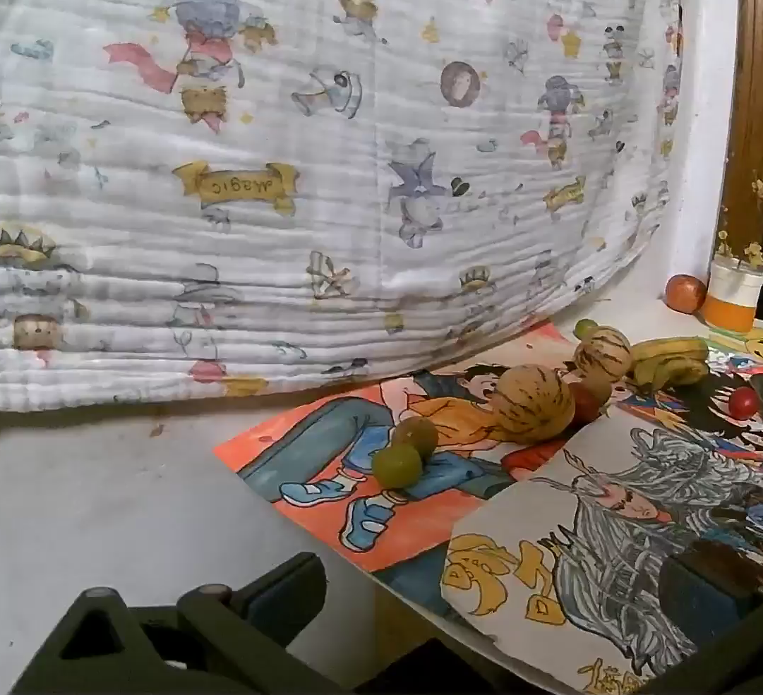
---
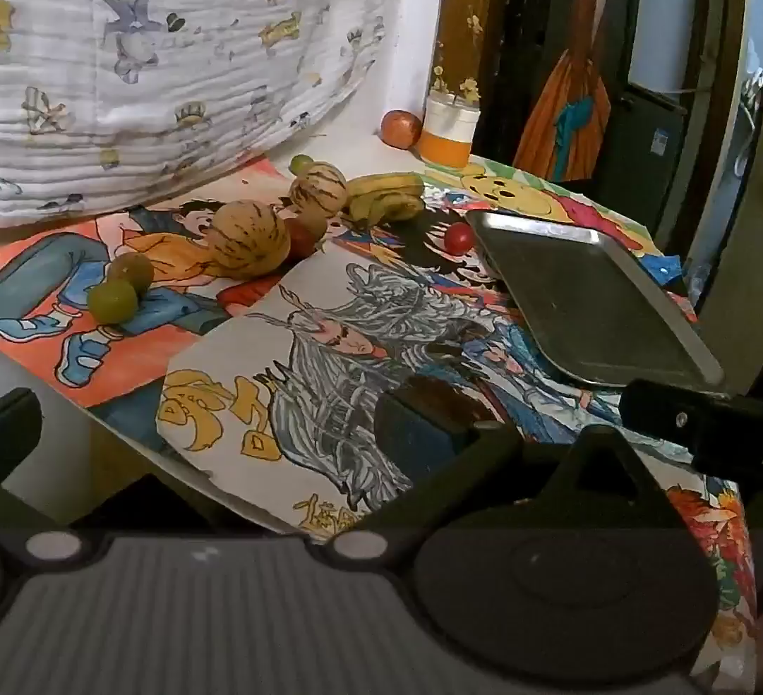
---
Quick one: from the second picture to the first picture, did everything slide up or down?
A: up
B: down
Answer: B
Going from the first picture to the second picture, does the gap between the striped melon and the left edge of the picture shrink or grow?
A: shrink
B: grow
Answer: A
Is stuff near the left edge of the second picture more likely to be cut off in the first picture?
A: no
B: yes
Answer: A
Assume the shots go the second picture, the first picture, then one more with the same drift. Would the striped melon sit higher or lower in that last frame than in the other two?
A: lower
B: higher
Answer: A
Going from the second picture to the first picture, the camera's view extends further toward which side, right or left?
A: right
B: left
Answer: B
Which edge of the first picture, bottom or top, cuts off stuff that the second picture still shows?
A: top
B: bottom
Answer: B
